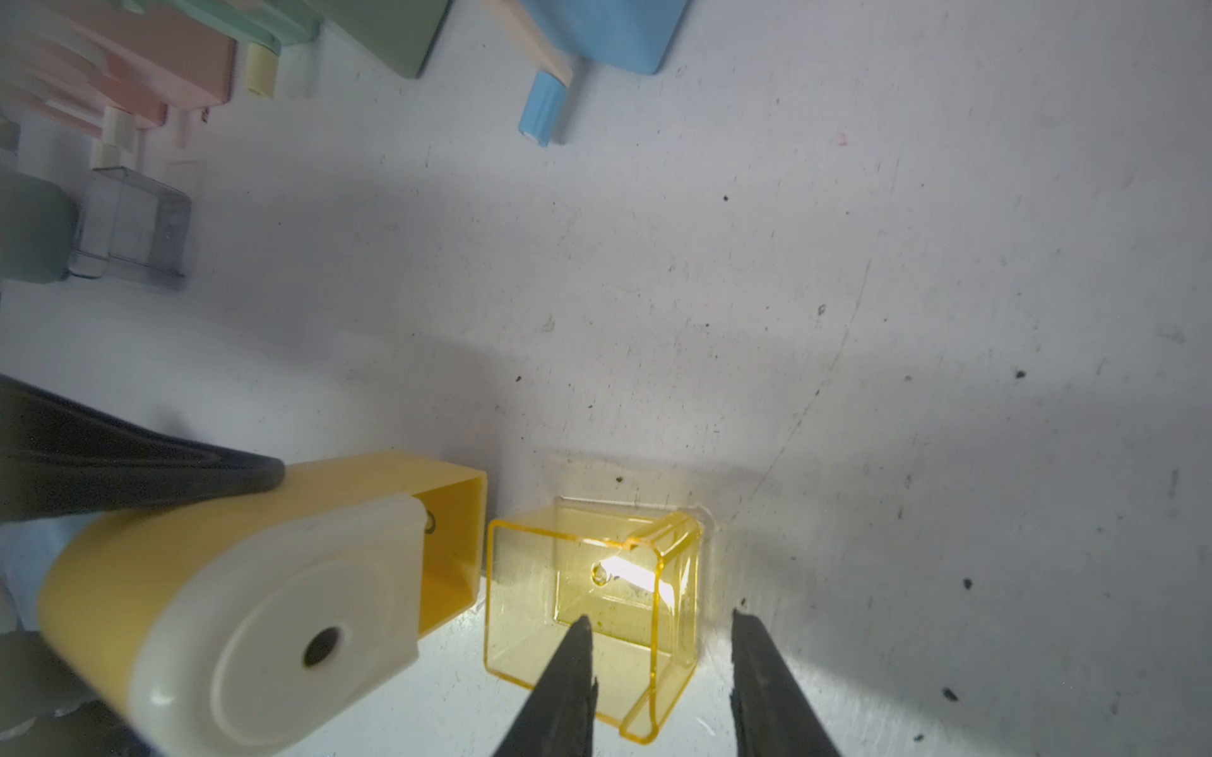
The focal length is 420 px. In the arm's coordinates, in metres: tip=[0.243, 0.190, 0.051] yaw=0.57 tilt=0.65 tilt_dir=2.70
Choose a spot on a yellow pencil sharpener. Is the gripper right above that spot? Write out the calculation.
Yellow pencil sharpener: at (600, 561)
Spot straight below the gripper: (685, 577)
Offset right in the image ≈ -0.030 m
Offset up in the image ≈ 0.000 m
Image right, in the arm's axes = (cos(yaw), sin(yaw)) = (cos(0.57), sin(0.57)) = (0.842, 0.540)
Image up, in the arm's axes = (-sin(yaw), cos(yaw)) = (-0.540, 0.842)
Move = offset right · image right + offset up · image up = -0.030 · (0.842, 0.540) + 0.000 · (-0.540, 0.842) = (-0.025, -0.016) m
New position = tip + move = (0.243, 0.190) + (-0.025, -0.016) = (0.218, 0.174) m
Length of the move = √((-0.025)² + (-0.016)²) = 0.030 m
Lined up (within 0.02 m)? 0.030 ≥ 0.02, so no
